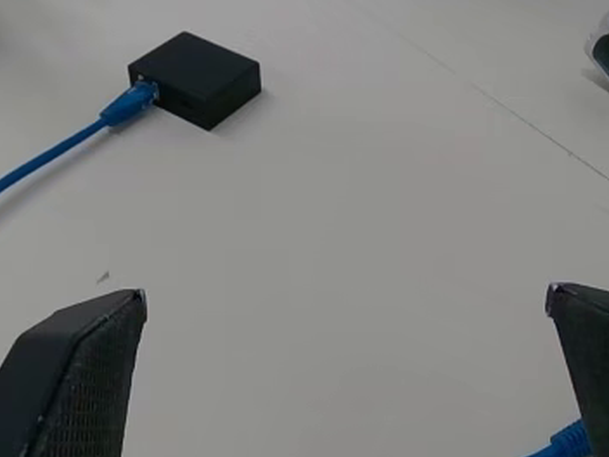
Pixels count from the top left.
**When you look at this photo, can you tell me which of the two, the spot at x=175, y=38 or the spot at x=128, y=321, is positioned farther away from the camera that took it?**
The spot at x=175, y=38.

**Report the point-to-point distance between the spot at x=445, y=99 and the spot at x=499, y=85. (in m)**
0.032 m.

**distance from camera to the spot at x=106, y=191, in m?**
0.307 m.

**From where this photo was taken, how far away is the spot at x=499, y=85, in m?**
0.367 m.

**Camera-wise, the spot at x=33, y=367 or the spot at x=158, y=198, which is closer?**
The spot at x=33, y=367.

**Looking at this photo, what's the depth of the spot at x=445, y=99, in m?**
0.359 m.

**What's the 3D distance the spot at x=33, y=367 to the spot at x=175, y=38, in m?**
0.320 m.

